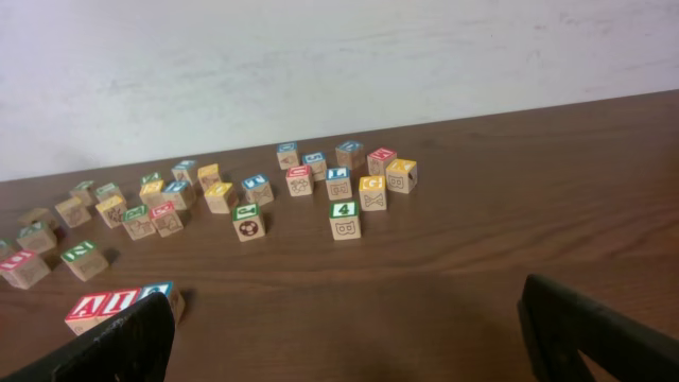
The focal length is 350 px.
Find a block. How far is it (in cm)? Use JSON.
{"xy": [345, 223], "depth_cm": 36.6}
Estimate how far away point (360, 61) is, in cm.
55.8
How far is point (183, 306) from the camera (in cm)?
32.9
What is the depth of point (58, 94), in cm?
60.3
